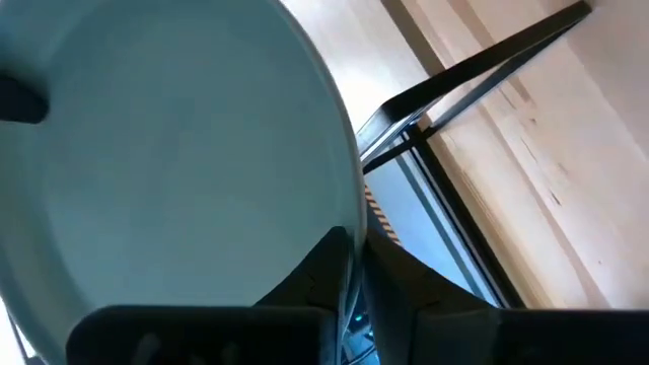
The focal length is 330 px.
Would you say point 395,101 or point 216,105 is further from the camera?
point 395,101

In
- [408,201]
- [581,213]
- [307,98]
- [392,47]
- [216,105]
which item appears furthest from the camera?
[408,201]

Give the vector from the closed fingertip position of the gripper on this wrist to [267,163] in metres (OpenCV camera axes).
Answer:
(-0.032, -0.027, 0.012)

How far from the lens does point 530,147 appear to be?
293mm

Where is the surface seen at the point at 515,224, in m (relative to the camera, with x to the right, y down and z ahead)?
(0.200, 0.042, 0.344)

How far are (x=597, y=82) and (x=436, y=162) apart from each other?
0.189 metres

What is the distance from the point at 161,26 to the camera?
12.1 cm

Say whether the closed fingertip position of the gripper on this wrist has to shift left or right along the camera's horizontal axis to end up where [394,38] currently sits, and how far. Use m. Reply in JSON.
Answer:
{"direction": "right", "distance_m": 0.026}

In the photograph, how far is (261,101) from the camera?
11.6cm

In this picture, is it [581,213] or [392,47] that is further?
[581,213]

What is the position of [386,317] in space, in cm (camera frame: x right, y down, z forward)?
(1.4, 3.0, 7.4)

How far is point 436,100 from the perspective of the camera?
17.1 cm

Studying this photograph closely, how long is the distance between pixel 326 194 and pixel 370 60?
4.74 inches

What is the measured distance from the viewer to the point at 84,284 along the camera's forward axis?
6.45 inches

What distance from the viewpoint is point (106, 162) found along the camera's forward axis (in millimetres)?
151

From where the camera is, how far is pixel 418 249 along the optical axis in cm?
230.9

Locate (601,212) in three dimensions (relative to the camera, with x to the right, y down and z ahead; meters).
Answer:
(0.224, 0.022, 0.264)

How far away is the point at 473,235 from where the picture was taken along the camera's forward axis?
39.3 cm

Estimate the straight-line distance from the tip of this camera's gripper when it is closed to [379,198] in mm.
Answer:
2391

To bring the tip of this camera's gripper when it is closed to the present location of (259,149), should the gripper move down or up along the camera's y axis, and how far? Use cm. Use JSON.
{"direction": "up", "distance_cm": 3.2}

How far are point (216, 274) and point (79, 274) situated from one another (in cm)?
8.1

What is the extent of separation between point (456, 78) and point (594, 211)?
200 mm

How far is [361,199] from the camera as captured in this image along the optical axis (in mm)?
96

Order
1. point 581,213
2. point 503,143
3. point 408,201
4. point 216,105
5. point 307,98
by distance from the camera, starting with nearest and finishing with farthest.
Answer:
point 307,98
point 216,105
point 581,213
point 503,143
point 408,201

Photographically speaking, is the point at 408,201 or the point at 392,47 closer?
the point at 392,47

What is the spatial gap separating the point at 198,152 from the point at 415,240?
228.4 centimetres

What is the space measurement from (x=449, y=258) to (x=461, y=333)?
2.159m
